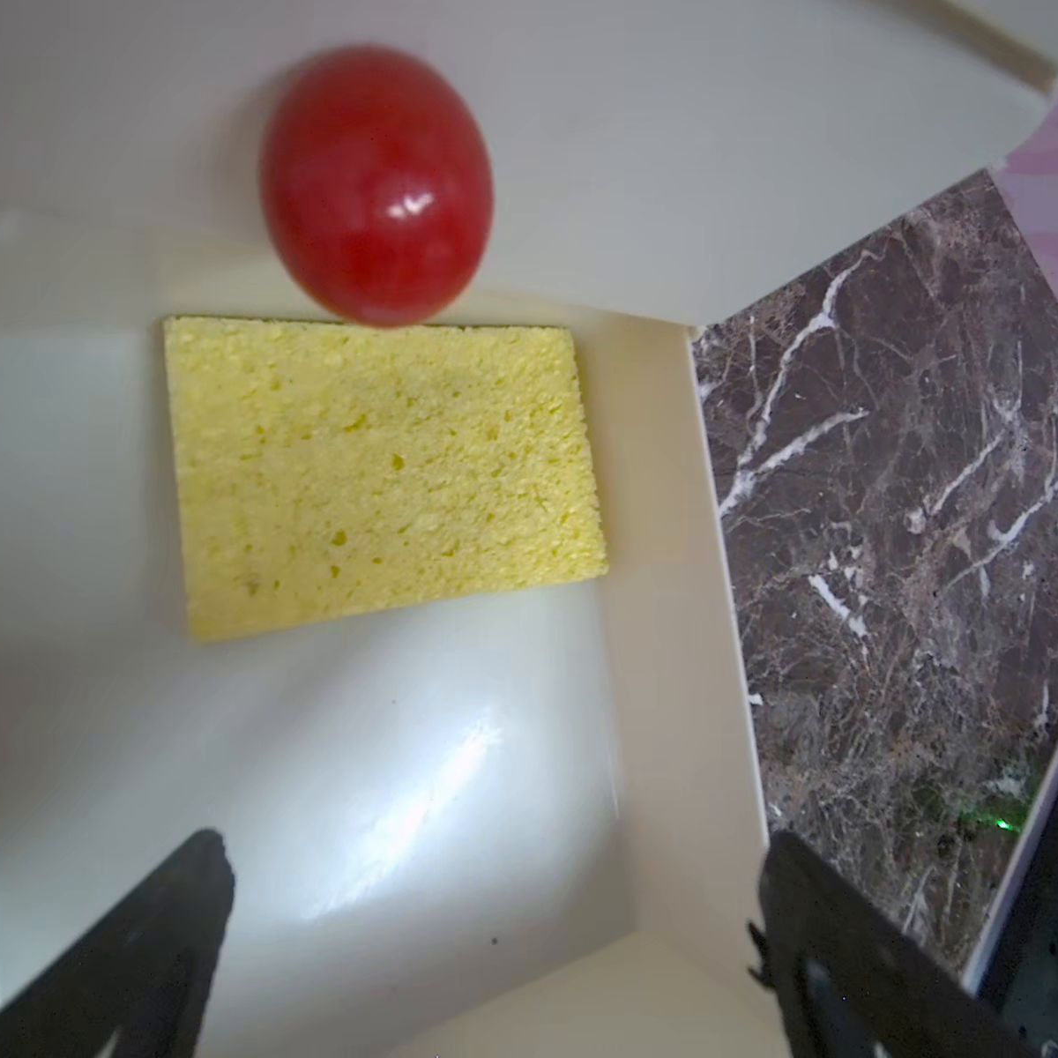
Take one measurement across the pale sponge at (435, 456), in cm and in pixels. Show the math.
True size ≈ 11.7 cm
Endpoints: (177, 480), (587, 443)
Size in pixels = √((587 − 177)² + (480 − 443)²) = 412 px
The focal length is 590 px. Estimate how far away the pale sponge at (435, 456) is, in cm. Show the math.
Depth = focal length × true size ÷ size in pixels = 590 × 11.7 ÷ 412 = 16.8 cm
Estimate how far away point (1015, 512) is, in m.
0.325
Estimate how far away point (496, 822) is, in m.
0.188
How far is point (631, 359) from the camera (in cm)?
18.2
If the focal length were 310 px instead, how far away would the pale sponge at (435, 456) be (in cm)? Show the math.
Depth = focal length × true size ÷ size in pixels = 310 × 11.7 ÷ 412 = 8.8 cm
